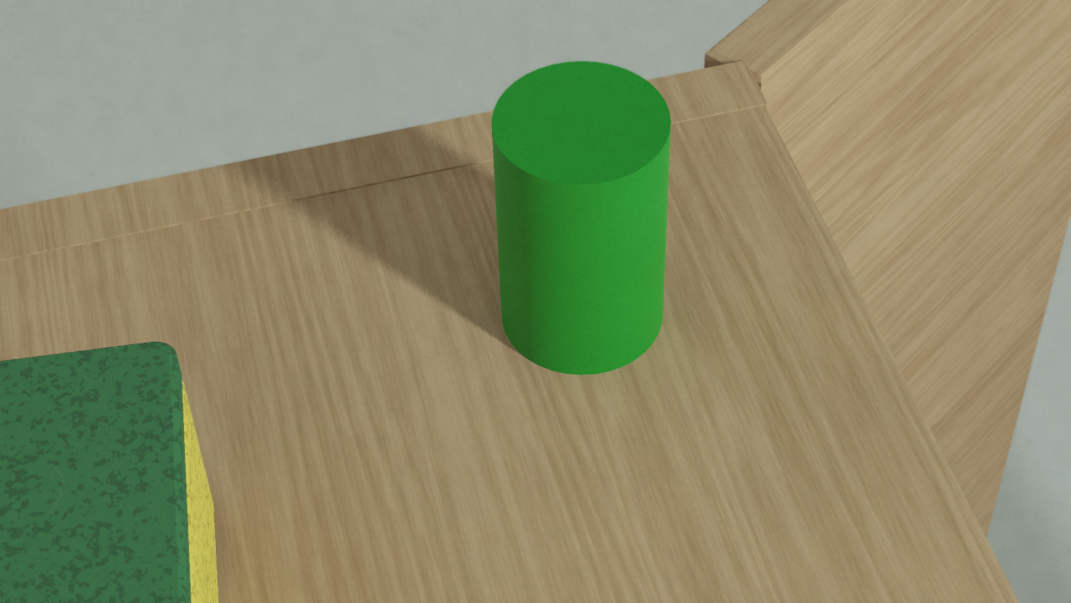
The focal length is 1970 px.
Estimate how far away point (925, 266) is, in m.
0.521
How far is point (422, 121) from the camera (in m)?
2.146
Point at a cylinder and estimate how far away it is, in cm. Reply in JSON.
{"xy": [581, 214], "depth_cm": 30.8}
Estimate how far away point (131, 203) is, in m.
0.366
